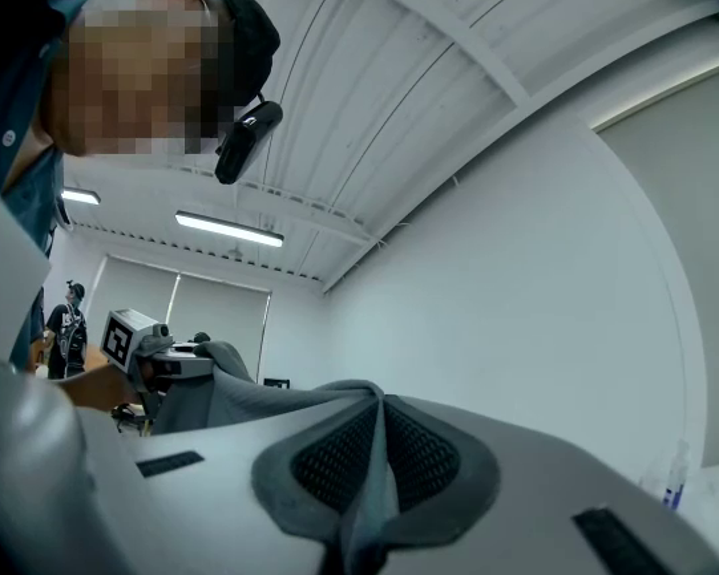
What is the range offset of the spot at pixel <326, 282> behind the spot at pixel <445, 284>?
Options: 234 centimeters | 96 centimeters | 62 centimeters | 150 centimeters
Answer: 234 centimeters
the spot at pixel <475, 307> further from lens than the spot at pixel <312, 169>
Options: No | Yes
Answer: No
Looking at this photo, would you say the spot at pixel <464, 356> is nearer to the camera than the spot at pixel <282, 349>?
Options: Yes | No
Answer: Yes
